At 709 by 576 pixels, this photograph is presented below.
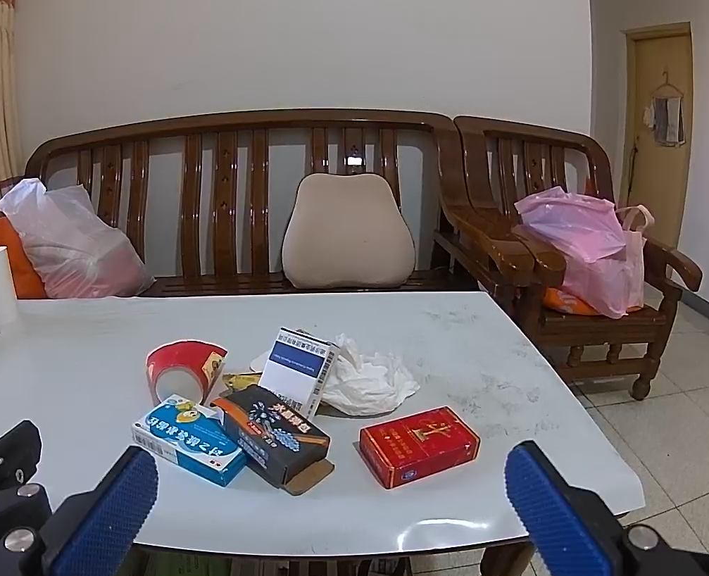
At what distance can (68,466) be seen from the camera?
297mm

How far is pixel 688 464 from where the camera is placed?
92.5 cm

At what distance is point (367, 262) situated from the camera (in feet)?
4.356

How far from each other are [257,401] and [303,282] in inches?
38.92

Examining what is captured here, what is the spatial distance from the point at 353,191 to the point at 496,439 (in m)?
1.137

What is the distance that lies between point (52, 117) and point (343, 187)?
121.5 cm

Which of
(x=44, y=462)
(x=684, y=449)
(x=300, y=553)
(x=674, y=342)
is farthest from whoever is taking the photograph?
(x=674, y=342)

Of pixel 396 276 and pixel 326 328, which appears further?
pixel 396 276

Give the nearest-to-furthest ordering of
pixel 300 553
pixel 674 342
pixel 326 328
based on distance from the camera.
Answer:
pixel 300 553 → pixel 326 328 → pixel 674 342

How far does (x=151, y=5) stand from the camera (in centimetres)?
124.6

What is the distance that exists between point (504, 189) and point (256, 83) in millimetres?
975

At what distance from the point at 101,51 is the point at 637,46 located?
349.0cm

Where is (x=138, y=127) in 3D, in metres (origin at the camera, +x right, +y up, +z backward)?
(-0.775, 0.603, -1.367)

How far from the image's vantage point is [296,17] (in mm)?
1343

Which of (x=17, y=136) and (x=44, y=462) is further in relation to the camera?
(x=17, y=136)

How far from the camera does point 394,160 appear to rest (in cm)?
150.6

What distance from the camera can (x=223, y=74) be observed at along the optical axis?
1.387 meters

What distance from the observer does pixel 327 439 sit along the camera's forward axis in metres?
0.323

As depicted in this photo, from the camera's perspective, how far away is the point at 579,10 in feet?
4.555

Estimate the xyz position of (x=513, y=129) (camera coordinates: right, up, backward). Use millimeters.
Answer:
(612, 620, -1516)

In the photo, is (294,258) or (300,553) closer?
(300,553)

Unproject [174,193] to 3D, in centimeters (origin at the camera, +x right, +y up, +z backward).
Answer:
(-65.6, 36.0, -147.5)

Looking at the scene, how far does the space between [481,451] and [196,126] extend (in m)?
1.429
